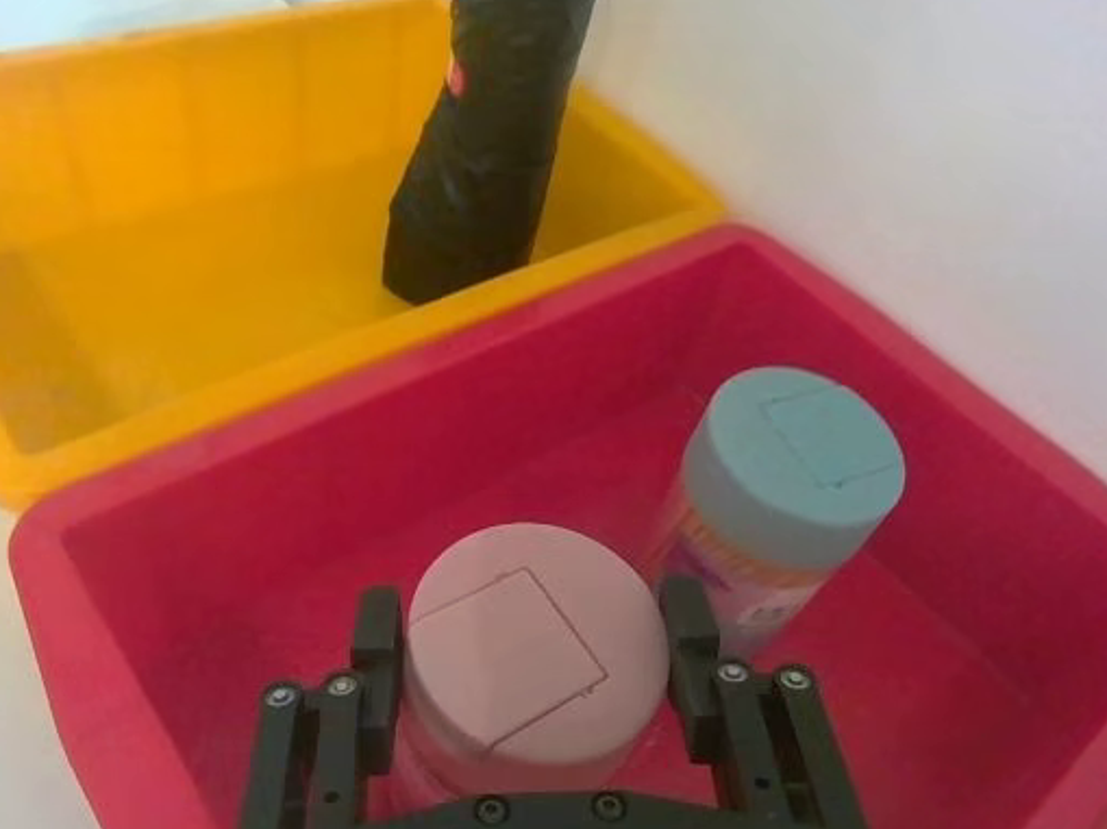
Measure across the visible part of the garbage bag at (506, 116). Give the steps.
Real size ~ 4.1 cm
Edge pixels: (437, 101), (560, 129)
Size in pixels = sqrt((560 - 437)**2 + (129 - 101)**2) = 126 px
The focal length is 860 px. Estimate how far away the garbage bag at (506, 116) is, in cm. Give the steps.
Depth = focal length * real size / size in pixels = 860 * 4.1 / 126 = 28.0 cm
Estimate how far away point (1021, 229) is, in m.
0.22
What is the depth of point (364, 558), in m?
0.25
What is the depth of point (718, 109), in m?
0.29
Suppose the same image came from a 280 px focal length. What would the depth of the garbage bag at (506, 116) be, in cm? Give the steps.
Depth = focal length * real size / size in pixels = 280 * 4.1 / 126 = 9.1 cm
